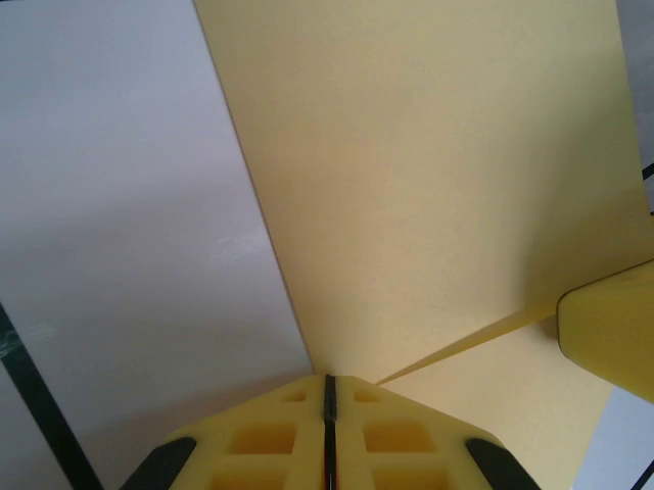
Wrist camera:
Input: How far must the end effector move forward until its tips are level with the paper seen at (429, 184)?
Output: 3.8 cm
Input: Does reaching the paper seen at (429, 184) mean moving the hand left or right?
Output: right
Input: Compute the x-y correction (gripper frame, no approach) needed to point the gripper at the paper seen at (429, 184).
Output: right: 2.7 cm, up: 3.9 cm
